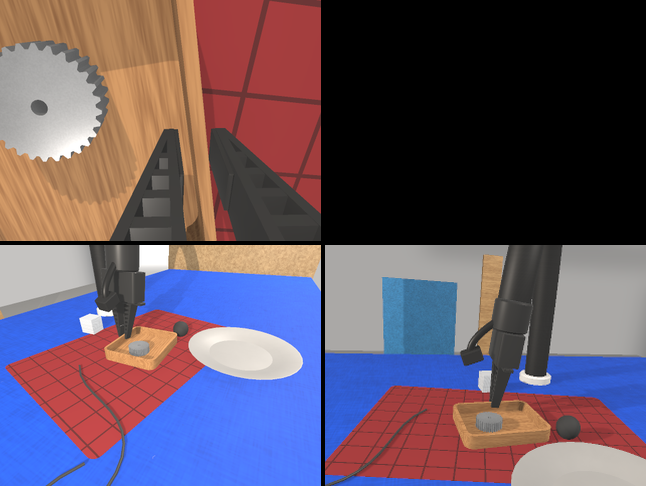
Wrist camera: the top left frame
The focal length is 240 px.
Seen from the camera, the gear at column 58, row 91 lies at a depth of 9.3 cm.
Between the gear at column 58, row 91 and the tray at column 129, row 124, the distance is 3.7 cm.
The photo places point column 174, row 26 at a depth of 10.0 cm.
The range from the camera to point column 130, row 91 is 11.2 cm.
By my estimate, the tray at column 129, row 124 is 11.7 cm from the camera.
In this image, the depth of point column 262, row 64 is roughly 11.2 cm.
